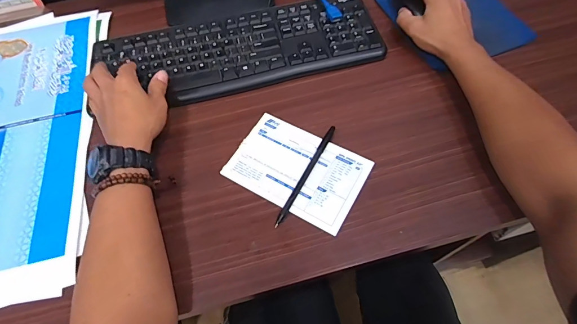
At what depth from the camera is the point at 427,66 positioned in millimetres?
478

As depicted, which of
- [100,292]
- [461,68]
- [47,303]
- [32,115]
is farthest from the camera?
[32,115]

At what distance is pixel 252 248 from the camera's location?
36.4 centimetres

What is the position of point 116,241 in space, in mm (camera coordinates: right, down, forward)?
(-164, 76, 312)

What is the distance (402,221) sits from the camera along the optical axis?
0.370 m

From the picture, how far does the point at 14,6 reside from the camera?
0.601 metres

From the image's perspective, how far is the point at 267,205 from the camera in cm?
39.0

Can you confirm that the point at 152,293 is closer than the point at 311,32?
Yes

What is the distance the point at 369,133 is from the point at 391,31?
0.202m

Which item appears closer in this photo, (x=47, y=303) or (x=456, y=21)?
(x=47, y=303)

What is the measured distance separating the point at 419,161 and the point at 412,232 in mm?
95

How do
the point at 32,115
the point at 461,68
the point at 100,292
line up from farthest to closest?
the point at 32,115 > the point at 461,68 > the point at 100,292

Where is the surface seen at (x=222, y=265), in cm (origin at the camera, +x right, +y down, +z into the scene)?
(-7.2, 11.4, 35.6)

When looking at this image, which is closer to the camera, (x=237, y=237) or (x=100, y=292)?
(x=100, y=292)

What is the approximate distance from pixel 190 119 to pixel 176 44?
13.8cm

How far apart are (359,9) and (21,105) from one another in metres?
0.541

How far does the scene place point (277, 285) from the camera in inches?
13.57

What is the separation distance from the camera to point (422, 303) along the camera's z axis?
635 mm

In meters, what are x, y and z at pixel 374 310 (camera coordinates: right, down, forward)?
(0.170, 0.295, 0.644)

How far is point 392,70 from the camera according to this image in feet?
1.585

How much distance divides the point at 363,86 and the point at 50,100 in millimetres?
468

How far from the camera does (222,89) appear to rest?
18.43 inches

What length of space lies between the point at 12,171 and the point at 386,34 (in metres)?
0.572
